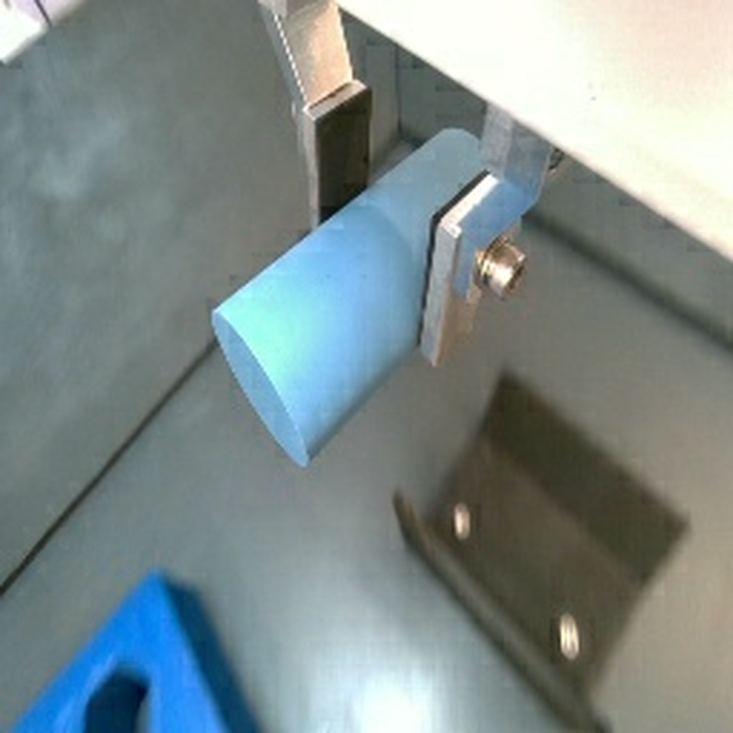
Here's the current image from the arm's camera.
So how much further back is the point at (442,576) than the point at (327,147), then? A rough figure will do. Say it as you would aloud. Thirteen centimetres.
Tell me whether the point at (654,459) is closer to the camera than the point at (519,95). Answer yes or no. No.
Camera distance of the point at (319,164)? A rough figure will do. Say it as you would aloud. Fourteen centimetres.
